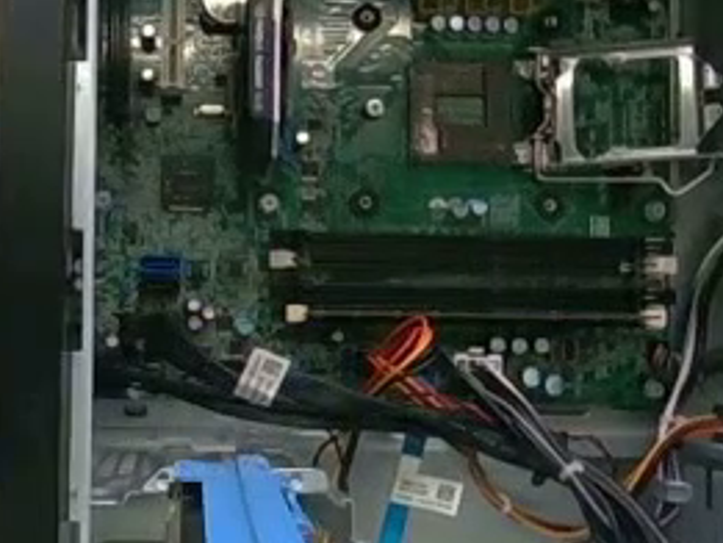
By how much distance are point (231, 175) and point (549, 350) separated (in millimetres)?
144

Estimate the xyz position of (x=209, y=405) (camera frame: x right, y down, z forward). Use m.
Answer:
(-0.053, 0.047, 0.379)

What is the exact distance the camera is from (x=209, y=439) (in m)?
0.44

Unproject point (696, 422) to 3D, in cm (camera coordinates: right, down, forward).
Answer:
(12.6, 5.9, 44.4)

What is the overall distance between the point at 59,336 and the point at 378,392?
14.0 centimetres

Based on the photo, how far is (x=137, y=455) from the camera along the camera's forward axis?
0.43m

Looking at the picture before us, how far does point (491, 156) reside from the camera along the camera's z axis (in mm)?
457

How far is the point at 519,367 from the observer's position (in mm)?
450

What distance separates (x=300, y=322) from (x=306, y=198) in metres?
0.05

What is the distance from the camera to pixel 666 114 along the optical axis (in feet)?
1.53

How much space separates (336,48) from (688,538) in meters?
0.23

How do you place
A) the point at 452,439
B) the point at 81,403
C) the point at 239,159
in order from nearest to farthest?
the point at 81,403, the point at 452,439, the point at 239,159

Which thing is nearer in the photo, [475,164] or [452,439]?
[452,439]

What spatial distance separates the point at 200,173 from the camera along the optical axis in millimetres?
436

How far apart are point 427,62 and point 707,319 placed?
0.16m

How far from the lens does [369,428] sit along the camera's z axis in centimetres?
38.1

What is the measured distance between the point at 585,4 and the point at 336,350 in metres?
0.17

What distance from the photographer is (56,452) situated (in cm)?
27.0

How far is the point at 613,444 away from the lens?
1.529 ft

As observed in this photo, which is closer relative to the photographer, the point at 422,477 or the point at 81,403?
the point at 81,403

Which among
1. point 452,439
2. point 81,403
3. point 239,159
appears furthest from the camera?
point 239,159

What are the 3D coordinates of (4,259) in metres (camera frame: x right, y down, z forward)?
(-0.090, -0.003, 0.270)
